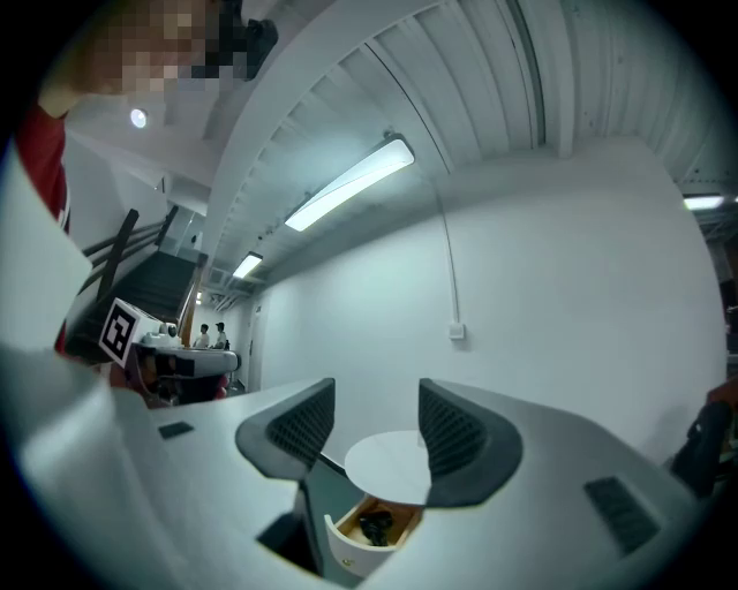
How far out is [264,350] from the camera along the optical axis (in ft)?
8.431

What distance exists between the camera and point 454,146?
40.03 inches

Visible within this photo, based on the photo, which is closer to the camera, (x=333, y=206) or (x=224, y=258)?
(x=333, y=206)

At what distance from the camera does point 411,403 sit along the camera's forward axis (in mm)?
998

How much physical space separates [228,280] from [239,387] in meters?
2.350

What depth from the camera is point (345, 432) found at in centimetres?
123.8

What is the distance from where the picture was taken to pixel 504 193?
928 millimetres

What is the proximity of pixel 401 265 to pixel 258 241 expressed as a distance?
2.250 m

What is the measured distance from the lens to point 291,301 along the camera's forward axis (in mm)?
2333

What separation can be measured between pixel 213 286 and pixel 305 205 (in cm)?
397.0

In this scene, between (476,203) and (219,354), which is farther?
(476,203)

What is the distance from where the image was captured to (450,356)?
94.3cm

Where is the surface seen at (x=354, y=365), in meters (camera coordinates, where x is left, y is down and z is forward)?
(0.157, 0.601, 1.363)

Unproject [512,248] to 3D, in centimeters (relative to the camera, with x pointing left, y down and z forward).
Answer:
(-82.3, -26.6, 85.0)

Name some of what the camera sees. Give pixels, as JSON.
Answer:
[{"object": "drawer", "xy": [345, 554]}, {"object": "hair dryer", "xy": [375, 527]}]

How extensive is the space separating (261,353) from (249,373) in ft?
2.607

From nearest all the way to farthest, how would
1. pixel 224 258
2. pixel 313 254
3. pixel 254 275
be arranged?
pixel 313 254 → pixel 224 258 → pixel 254 275

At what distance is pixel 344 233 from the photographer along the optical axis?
6.370 feet
